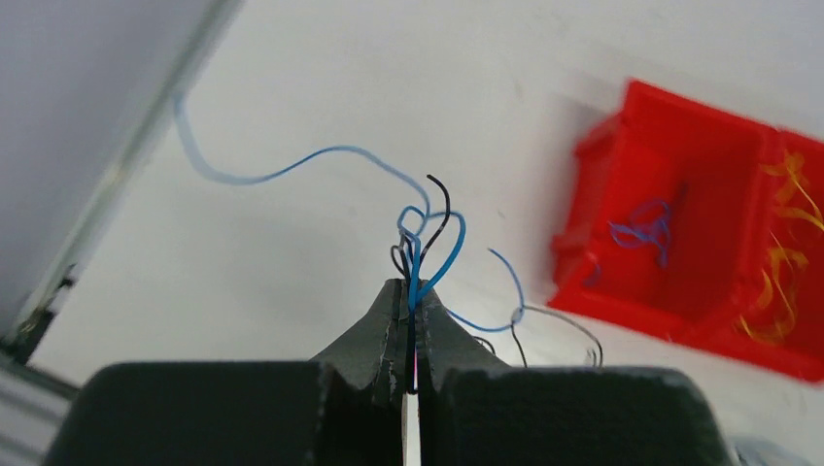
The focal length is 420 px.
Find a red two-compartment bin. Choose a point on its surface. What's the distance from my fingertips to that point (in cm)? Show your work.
Where the fingertips would meet: pixel (410, 291), depth ~ 14.9 cm
Red two-compartment bin: pixel (679, 154), depth ~ 37.1 cm
Ahead = object depth - fingertip depth = 37.1 - 14.9 = 22.2 cm
Right of the fingertips ~ 24.1 cm
Down from the fingertips ~ -9.5 cm
Straight-line distance = sqrt(ahead**2 + right**2 + down**2) = sqrt(22.2**2 + 24.1**2 + (-9.5)**2) = 34.1 cm
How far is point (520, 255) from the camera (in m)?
0.37
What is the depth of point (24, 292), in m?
0.35
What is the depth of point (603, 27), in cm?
40.9
